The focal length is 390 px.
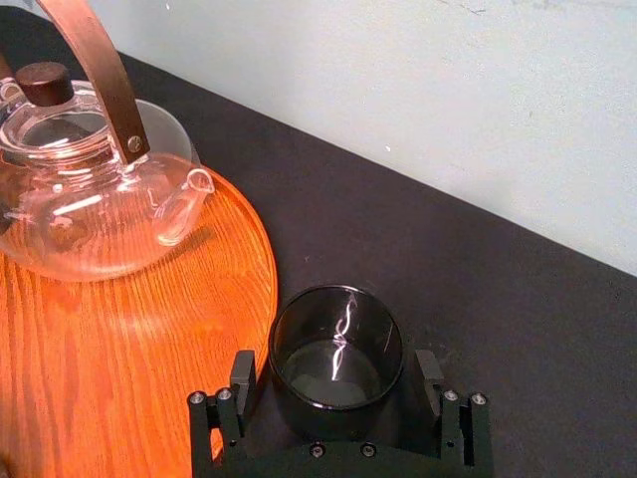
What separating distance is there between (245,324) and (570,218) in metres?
0.258

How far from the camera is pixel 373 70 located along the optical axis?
32.4cm

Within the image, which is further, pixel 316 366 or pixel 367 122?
pixel 367 122

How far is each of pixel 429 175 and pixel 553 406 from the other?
0.208m

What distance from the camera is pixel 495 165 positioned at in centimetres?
31.3

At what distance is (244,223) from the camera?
31.5 centimetres

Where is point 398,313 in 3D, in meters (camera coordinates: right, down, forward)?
(0.053, 0.046, 0.266)

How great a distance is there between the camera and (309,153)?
386 millimetres

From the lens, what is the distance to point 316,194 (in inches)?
13.60

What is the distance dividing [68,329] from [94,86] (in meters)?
0.153

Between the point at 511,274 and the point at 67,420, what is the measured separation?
30.0 cm

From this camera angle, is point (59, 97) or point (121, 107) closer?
point (121, 107)

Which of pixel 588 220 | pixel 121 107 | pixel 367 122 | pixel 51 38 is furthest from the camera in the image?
pixel 51 38

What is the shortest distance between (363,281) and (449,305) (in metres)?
0.061

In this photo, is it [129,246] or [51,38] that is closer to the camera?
[129,246]

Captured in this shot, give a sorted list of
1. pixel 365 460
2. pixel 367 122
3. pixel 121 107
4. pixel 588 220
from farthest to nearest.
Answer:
pixel 367 122, pixel 588 220, pixel 121 107, pixel 365 460

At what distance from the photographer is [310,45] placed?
13.63 inches

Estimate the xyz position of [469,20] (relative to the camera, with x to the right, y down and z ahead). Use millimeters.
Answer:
(100, -151, 261)

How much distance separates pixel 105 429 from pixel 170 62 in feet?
1.415

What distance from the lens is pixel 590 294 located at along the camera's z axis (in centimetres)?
28.0

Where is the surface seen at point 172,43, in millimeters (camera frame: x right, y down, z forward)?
(-174, -237, 457)

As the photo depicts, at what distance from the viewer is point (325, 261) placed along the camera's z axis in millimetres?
294

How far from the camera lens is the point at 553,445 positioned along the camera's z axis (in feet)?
0.695
